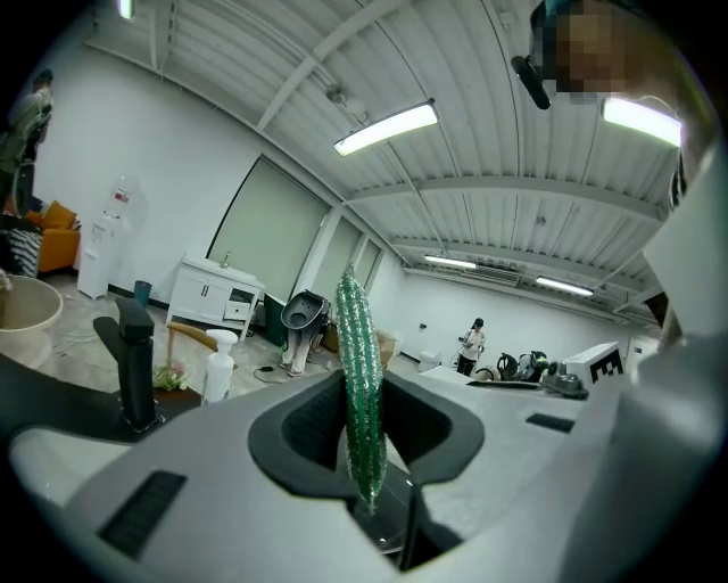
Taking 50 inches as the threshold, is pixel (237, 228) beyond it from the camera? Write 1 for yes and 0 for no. 1
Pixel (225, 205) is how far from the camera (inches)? 73.7 inches
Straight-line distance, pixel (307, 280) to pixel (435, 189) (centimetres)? 253.8 centimetres
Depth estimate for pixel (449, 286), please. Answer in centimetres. 440.3 centimetres
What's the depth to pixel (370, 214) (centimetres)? 358.2 centimetres
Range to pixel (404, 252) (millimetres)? 4655 millimetres
